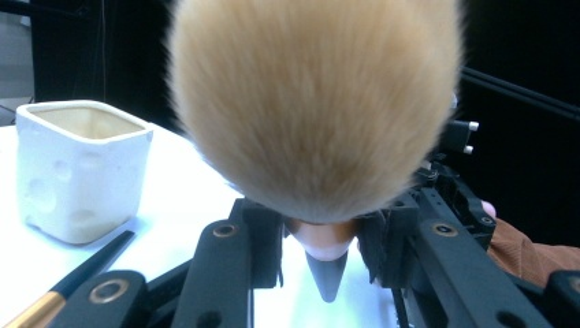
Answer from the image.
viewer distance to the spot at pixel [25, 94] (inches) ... 54.4
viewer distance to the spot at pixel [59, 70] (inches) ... 41.9
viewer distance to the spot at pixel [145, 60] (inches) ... 43.1
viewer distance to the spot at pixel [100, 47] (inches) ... 42.9
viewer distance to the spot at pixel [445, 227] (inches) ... 2.8
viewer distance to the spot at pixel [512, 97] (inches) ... 33.5
